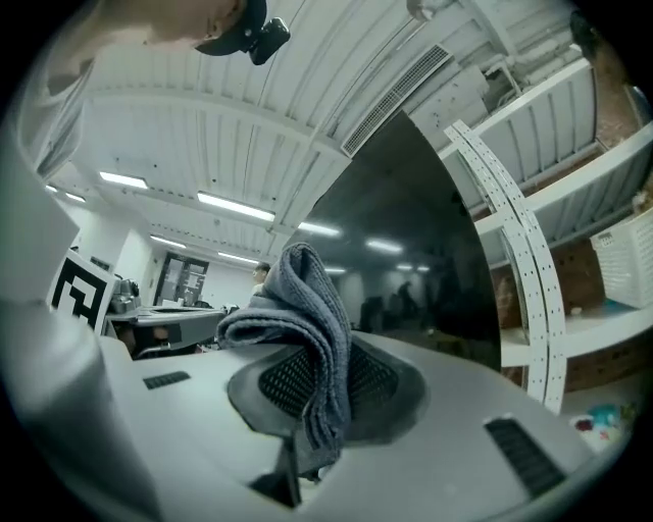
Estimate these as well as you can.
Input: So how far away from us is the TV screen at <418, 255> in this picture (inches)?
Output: Somewhere near 10.6 in.
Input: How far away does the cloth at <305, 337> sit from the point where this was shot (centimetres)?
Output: That's 7.5 cm.
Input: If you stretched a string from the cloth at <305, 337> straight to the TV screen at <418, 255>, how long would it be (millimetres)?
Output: roughly 270 mm
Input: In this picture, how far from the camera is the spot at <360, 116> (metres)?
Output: Its depth is about 1.190 m.
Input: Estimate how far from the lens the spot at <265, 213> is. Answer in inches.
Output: I'd say 83.5 in.
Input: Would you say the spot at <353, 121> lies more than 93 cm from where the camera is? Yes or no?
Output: yes
